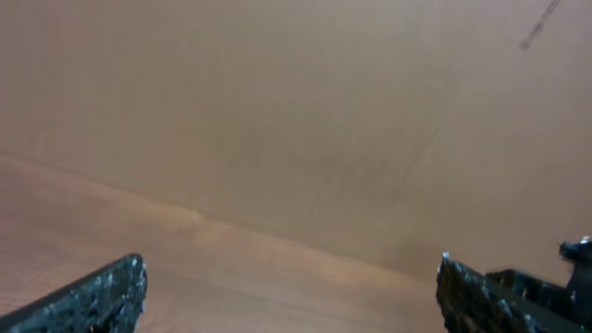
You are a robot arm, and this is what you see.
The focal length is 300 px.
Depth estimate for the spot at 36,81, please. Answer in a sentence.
I'd say 55.3 centimetres.

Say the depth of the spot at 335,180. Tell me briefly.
62.0 centimetres or so.

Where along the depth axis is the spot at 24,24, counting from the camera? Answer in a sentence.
It's 51.0 centimetres away.

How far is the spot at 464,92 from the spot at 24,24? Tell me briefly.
About 76.9 centimetres, straight-line.

